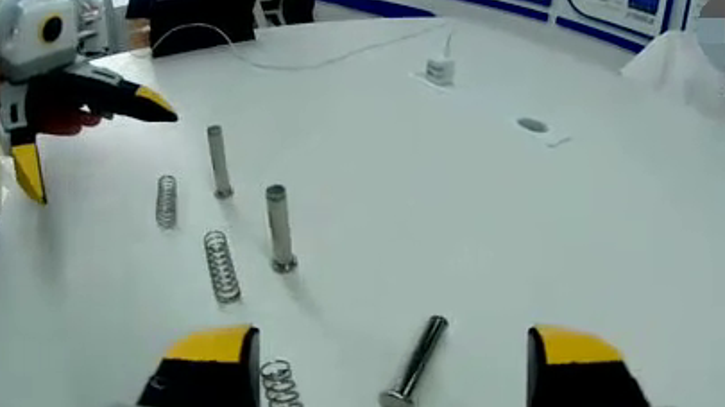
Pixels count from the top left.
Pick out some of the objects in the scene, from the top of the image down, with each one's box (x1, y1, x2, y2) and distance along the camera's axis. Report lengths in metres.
- white power adapter: [424, 34, 455, 88]; 0.539 m
- metal pin: [208, 126, 233, 199]; 0.254 m
- metal coil spring: [156, 174, 177, 229]; 0.263 m
- metal pin: [267, 185, 297, 273]; 0.217 m
- metal coil spring: [204, 229, 240, 303]; 0.211 m

